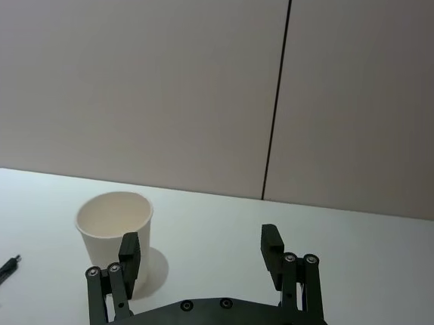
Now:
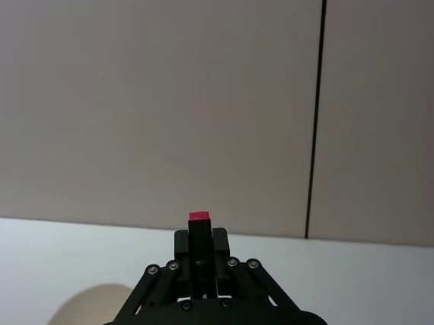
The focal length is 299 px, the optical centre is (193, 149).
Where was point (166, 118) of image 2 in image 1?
[196, 122]
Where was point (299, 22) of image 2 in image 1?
[293, 68]
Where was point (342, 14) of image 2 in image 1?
[320, 67]
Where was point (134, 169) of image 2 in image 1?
[163, 160]
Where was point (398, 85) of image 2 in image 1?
[354, 116]
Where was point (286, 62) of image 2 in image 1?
[283, 92]
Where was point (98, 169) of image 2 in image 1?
[134, 158]
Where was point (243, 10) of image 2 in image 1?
[259, 56]
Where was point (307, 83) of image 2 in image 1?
[296, 108]
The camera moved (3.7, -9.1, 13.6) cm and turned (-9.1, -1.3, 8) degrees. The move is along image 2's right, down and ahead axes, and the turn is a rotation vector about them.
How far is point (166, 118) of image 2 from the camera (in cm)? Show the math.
In image 1: (196, 122)
Lens distortion: small
With the camera's turn undone = (196, 122) rotated by (9.1, 1.3, -8) degrees = (196, 73)
Shift in y = 73 - 118 = -45 px
Pixels from centre = 73 - 149 = -76 px
Depth = (focal length × move down - pixels from centre × move ahead) / shift = (299 × (-9.1) - (-76) × 13.6) / (-45) = (-2720.9 - (-1033.6)) / (-45) = -1687.3 / (-45) = 37.5 cm
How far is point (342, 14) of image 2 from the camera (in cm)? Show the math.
In image 1: (320, 67)
Lens distortion: small
With the camera's turn undone = (320, 67) rotated by (9.1, 1.3, -8) degrees = (319, -7)
Shift in x = 319 - 342 = -23 px
Pixels from centre = 319 - 193 = 126 px
Depth = (focal length × move right - pixels from centre × move ahead) / shift = (299 × 3.7 - 126 × 13.6) / (-23) = (1106.3 - 1713.6) / (-23) = -607.3 / (-23) = 26.4 cm
